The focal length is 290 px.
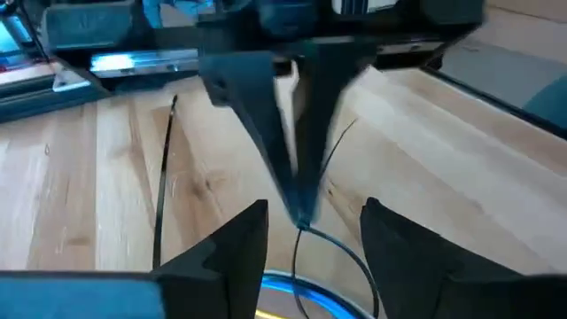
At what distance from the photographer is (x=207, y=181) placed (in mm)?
256

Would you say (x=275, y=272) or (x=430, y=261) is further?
(x=275, y=272)

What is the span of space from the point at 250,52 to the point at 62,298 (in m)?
0.106

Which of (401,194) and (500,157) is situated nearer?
(401,194)

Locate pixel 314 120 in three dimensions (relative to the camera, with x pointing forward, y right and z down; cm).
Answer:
(13.8, 1.4, -1.9)

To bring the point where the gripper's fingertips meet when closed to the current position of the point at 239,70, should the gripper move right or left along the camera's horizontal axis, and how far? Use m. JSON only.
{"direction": "left", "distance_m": 0.029}

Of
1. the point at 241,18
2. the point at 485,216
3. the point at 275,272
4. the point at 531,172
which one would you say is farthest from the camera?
the point at 531,172

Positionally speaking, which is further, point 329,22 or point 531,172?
point 531,172

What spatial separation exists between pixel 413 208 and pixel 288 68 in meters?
0.151

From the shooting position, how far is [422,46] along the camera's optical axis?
139 mm

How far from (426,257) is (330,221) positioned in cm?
15.8

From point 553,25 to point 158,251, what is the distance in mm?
2434

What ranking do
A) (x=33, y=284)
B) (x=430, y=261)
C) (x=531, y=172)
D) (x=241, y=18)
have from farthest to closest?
(x=531, y=172)
(x=241, y=18)
(x=430, y=261)
(x=33, y=284)

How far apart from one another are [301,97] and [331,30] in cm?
3.3

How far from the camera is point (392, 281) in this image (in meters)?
0.079

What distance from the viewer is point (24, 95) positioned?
1.131 feet

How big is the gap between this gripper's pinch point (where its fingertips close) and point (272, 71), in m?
0.062

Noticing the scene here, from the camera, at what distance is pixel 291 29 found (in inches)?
4.98

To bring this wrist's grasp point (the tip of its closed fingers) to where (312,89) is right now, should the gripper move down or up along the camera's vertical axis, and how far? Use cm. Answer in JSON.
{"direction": "up", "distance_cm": 5.2}

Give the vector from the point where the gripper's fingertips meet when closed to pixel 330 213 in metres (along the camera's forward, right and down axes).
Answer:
(0.115, 0.025, 0.021)

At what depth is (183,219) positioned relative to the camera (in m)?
0.226

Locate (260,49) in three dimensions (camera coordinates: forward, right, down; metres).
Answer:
(0.128, -0.011, -0.050)

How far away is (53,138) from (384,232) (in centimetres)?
36.9

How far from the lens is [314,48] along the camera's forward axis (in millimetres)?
128

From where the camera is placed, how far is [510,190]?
0.233m

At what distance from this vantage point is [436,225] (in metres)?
0.213

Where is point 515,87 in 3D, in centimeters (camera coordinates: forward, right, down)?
(160.6, 130.0, -42.0)
